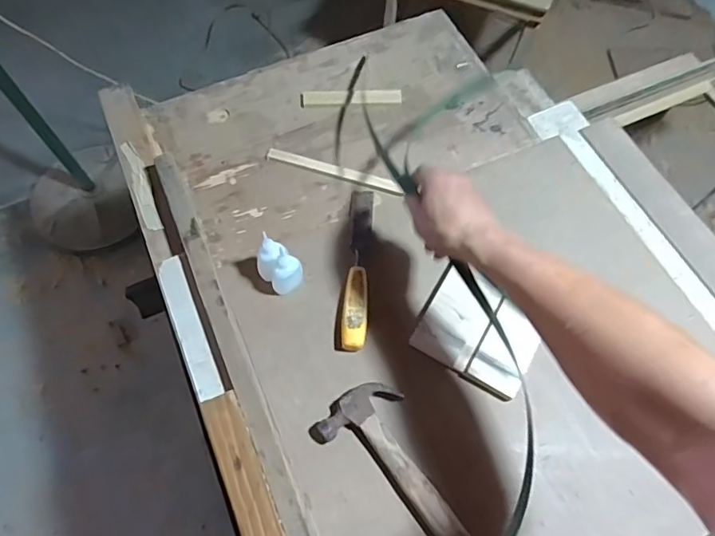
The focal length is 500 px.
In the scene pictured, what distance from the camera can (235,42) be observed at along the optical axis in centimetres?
211.7

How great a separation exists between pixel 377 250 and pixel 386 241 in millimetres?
19

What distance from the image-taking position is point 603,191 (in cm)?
75.1

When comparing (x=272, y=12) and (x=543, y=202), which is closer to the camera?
(x=543, y=202)

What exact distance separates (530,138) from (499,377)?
39.9cm

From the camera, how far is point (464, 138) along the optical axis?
2.630 feet

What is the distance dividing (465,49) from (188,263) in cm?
59.8

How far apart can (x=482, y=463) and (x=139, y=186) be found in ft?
1.919

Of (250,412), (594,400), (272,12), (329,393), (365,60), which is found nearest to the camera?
(594,400)

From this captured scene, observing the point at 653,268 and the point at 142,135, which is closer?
the point at 653,268

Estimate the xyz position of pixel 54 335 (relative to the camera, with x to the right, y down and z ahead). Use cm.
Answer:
(-92.3, 20.5, 153.8)

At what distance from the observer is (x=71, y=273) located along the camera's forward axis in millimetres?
1638

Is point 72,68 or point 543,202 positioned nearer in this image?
point 543,202

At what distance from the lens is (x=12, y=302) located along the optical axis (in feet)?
5.299

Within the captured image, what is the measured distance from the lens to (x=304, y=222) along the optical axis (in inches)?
28.63

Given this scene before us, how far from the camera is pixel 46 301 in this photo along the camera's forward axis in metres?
1.604

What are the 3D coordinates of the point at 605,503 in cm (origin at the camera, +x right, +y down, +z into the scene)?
(27.8, 26.5, 56.7)

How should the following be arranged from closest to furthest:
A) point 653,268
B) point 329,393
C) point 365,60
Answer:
1. point 329,393
2. point 653,268
3. point 365,60

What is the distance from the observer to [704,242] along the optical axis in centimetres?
70.3

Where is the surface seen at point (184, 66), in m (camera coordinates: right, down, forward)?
(-0.688, -0.803, 2.011)

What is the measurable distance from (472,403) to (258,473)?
0.852 ft

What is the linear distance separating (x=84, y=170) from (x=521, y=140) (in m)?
1.381

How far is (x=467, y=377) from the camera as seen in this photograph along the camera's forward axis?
617mm
